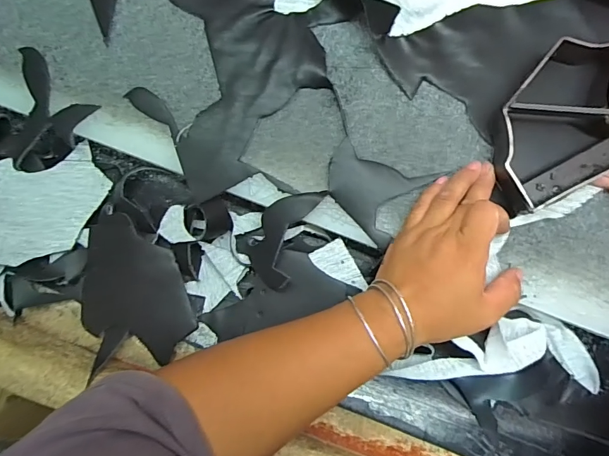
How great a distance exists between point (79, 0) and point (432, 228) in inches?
14.82

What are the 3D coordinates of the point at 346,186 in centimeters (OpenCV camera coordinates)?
(3.7, -3.7, 35.8)

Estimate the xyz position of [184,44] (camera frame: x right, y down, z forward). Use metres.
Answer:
(-0.109, -0.168, 0.369)

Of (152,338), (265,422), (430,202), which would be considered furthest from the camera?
(152,338)

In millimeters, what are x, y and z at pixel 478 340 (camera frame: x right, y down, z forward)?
(149, 96, 342)

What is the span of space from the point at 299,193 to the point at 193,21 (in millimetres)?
186

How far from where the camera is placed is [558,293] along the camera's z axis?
1.141 feet

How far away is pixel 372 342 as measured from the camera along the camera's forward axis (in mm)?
287

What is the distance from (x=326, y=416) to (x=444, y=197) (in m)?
0.223

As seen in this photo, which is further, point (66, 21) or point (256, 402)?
point (66, 21)

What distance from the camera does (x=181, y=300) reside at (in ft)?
1.222

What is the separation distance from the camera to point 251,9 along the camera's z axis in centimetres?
36.5

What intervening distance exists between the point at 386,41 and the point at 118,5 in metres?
0.248

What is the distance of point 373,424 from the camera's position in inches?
14.52

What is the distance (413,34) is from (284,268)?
0.238m

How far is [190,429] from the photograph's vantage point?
238 millimetres

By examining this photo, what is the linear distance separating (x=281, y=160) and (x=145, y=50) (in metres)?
0.160

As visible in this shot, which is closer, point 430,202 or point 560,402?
point 430,202

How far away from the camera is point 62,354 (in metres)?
0.354

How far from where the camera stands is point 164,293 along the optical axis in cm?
37.2

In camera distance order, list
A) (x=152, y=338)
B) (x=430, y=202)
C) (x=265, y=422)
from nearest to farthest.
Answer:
1. (x=265, y=422)
2. (x=430, y=202)
3. (x=152, y=338)

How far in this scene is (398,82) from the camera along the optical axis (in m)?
0.359
